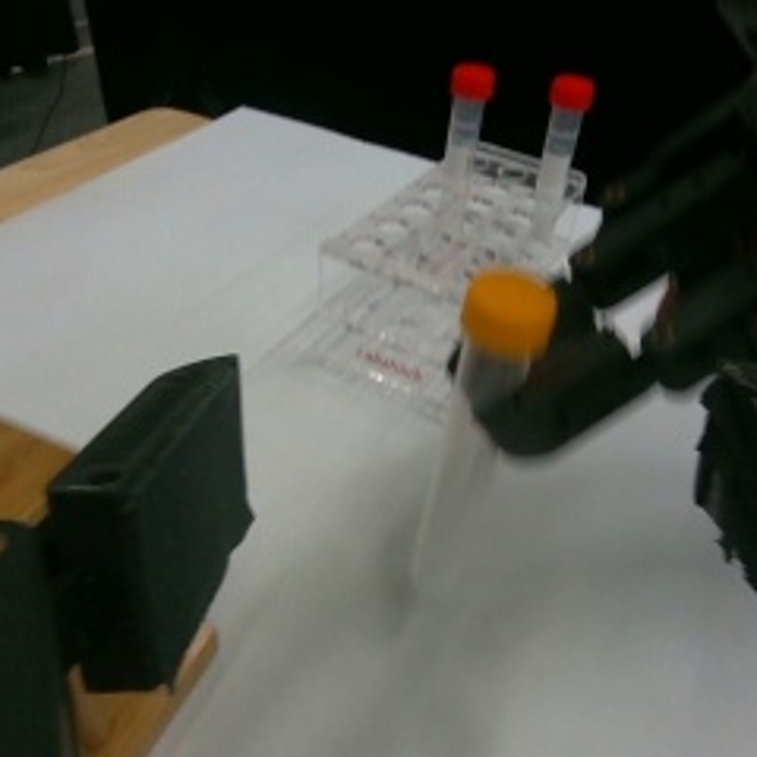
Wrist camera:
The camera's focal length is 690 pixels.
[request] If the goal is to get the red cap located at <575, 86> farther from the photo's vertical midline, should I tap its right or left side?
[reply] Left
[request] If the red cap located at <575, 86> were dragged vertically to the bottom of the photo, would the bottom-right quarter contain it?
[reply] Yes
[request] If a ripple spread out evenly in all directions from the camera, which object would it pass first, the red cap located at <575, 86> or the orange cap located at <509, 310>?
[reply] The orange cap
